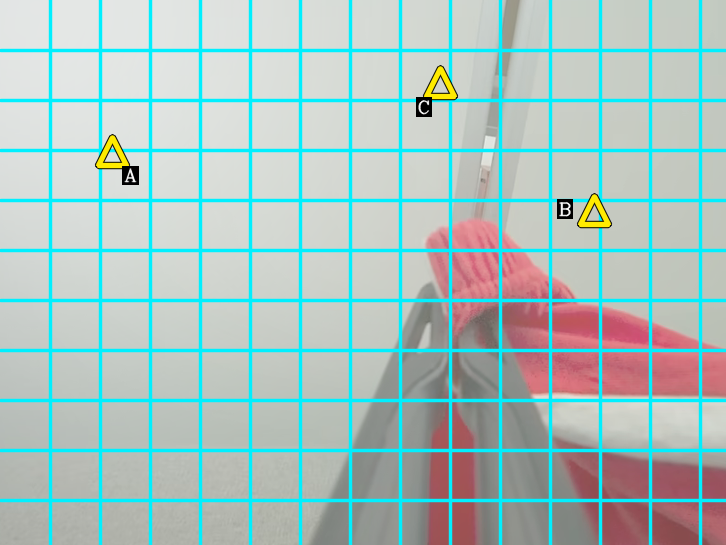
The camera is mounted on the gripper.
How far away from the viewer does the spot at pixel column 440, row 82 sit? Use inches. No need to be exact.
23
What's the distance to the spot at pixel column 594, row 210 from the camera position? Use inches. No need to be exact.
25
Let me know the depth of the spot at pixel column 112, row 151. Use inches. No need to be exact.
25
